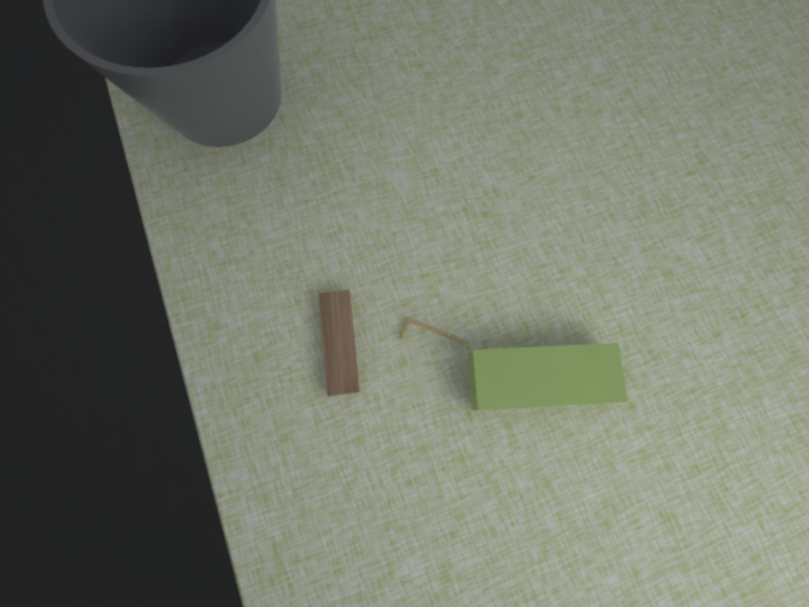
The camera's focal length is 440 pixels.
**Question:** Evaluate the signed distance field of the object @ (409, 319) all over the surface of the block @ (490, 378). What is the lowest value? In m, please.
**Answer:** 0.008 m.

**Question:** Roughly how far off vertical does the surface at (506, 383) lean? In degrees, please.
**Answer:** 90 degrees.

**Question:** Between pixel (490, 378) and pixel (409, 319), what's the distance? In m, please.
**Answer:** 0.067 m.

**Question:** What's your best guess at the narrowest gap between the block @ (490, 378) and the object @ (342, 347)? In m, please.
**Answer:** 0.073 m.

